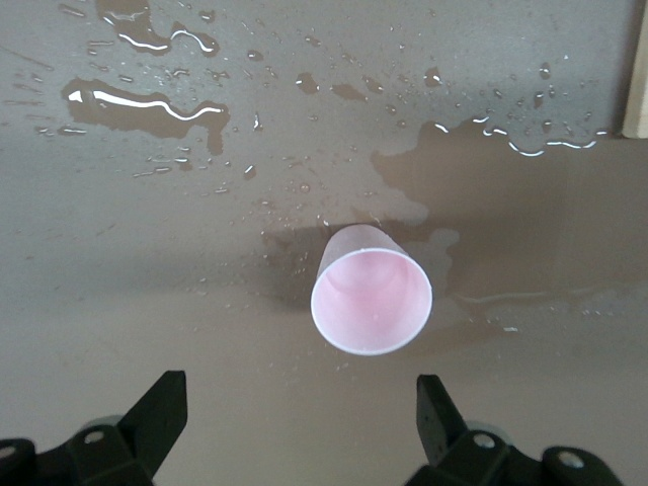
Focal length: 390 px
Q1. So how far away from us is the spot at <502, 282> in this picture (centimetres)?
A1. 34.2 cm

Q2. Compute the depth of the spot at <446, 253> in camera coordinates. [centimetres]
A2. 33.1 cm

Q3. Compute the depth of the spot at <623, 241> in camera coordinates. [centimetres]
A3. 32.9 cm

